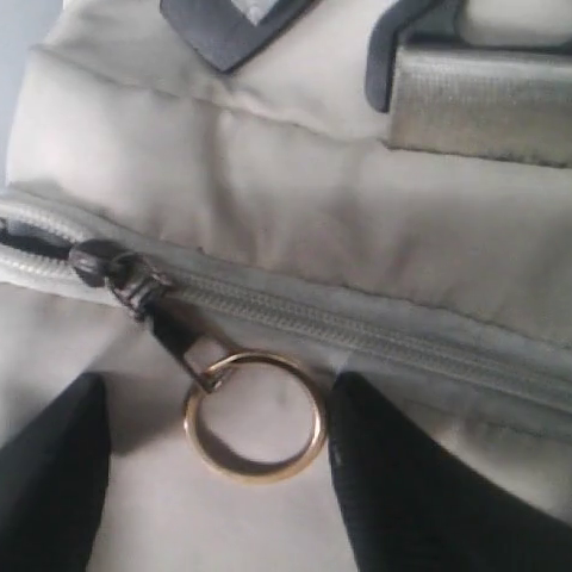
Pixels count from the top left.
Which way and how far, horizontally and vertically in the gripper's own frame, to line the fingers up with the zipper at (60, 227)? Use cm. Shift 3.2 cm left and 3.7 cm up.
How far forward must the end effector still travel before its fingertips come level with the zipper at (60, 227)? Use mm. The zipper at (60, 227): 12 mm.
